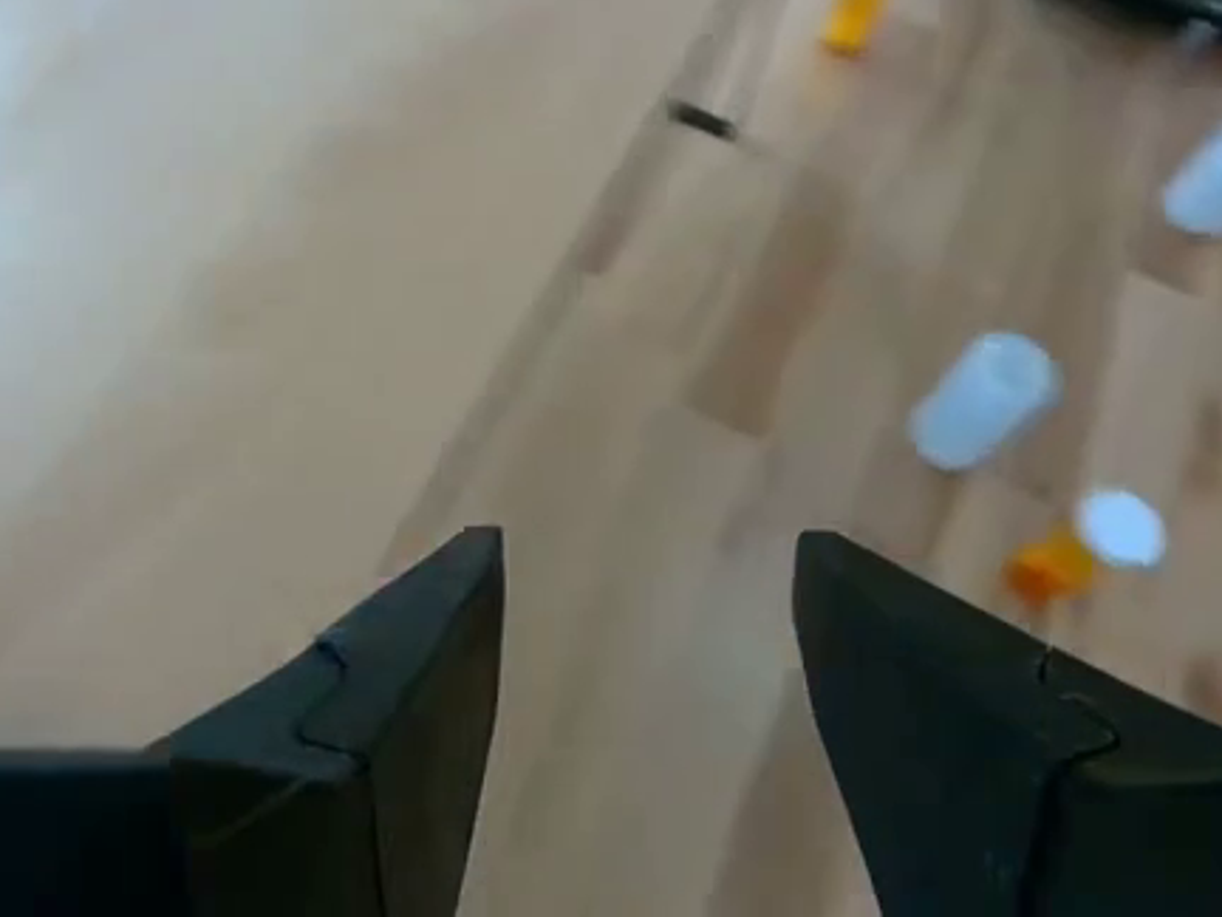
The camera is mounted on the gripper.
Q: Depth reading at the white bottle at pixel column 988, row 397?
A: 343 millimeters
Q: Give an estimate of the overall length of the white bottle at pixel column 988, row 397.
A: 66 millimeters
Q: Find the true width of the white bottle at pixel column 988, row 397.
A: 34 millimeters
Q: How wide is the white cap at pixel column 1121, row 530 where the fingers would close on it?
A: 29 millimeters
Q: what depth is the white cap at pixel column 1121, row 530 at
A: 313 millimeters
